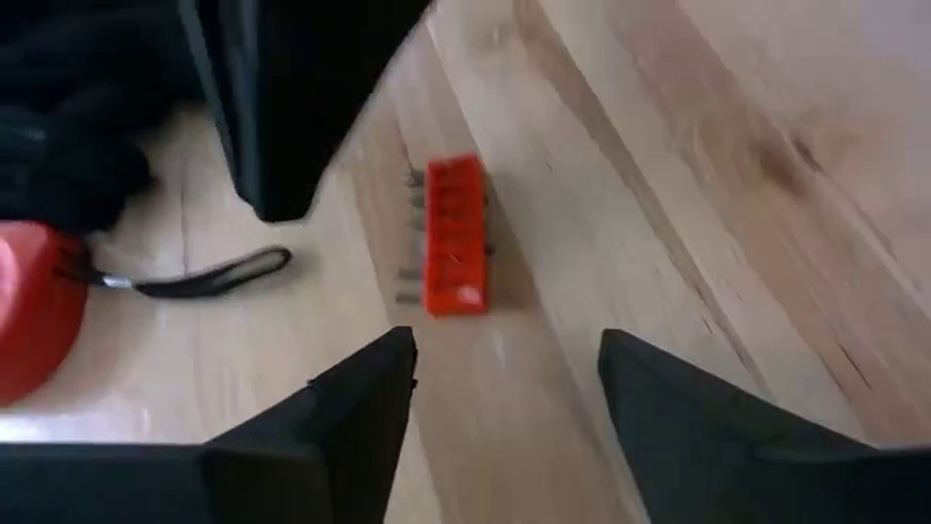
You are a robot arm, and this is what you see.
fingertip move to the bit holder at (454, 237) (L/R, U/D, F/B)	0.015 m left, 0.017 m up and 0.033 m forward.
